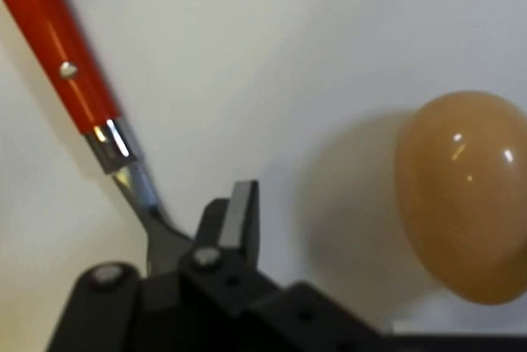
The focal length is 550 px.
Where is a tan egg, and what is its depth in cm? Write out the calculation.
Pixel: (472, 163)
Edges: (454, 93), (500, 303)
Span in pixels = sqrt((500 - 454)^2 + (303 - 93)^2) = 215 px
Physical span ≈ 6.1 cm
Distance = focal length * physical span / span in pixels = 550 * 6.1 / 215 = 15.6 cm
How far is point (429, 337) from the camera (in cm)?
9.6
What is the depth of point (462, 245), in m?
0.151
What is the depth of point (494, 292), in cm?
15.5
